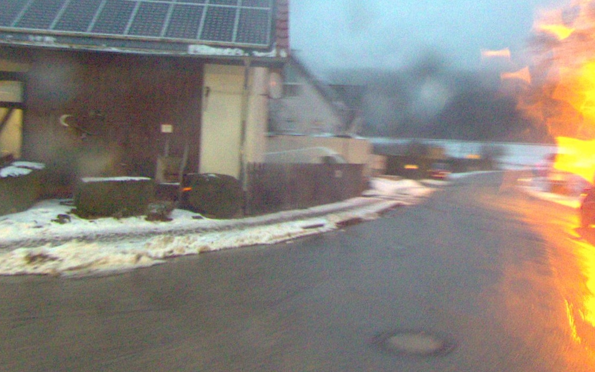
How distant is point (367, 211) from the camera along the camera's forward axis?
14.7 metres

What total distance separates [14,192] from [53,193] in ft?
5.10

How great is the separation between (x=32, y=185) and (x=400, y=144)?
32491 mm

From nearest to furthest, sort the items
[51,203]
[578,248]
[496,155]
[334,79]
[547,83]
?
[578,248]
[51,203]
[547,83]
[334,79]
[496,155]

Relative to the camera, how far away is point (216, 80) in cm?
1266

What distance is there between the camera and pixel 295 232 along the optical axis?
11101 millimetres

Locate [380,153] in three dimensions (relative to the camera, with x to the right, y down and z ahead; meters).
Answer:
(5.53, -2.07, 34.30)

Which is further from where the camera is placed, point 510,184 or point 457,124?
point 457,124

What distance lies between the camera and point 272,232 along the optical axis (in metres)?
10.4

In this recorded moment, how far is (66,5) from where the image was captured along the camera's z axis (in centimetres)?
1202

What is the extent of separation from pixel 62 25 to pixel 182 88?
2883 mm

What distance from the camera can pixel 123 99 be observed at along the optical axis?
12.5m

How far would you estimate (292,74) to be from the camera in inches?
1832

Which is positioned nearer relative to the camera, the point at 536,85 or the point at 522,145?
the point at 536,85

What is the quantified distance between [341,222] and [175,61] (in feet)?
17.9

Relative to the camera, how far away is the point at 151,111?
1257cm

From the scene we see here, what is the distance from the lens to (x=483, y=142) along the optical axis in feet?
251

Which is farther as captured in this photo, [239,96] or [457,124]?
[457,124]

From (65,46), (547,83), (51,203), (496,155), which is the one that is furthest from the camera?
(496,155)

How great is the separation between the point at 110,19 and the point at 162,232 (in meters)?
5.70

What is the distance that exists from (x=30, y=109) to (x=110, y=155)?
79.7 inches

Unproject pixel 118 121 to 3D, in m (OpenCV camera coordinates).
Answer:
(-4.18, -1.48, 12.52)

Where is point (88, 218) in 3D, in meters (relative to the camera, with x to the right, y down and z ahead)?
(-3.80, 0.55, 9.87)
